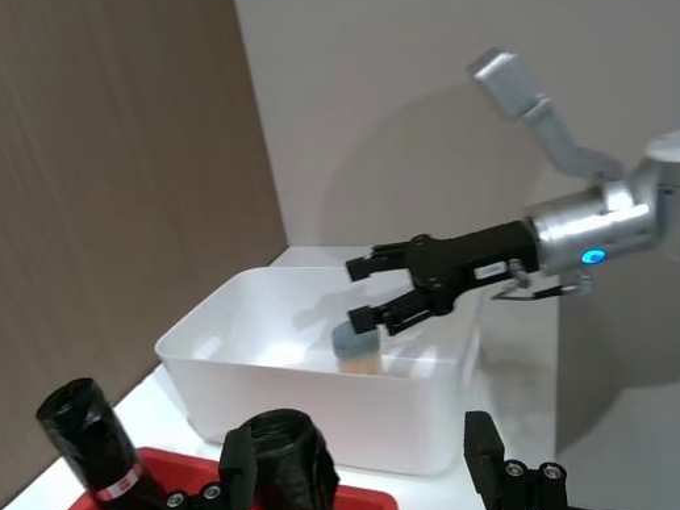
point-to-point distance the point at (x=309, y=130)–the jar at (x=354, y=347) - 49.1 cm
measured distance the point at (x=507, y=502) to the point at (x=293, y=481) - 16.3 cm
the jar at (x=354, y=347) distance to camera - 51.4 cm
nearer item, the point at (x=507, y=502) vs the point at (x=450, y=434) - the point at (x=507, y=502)
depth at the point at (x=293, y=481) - 28.2 cm
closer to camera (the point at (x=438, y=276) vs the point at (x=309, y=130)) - the point at (x=438, y=276)
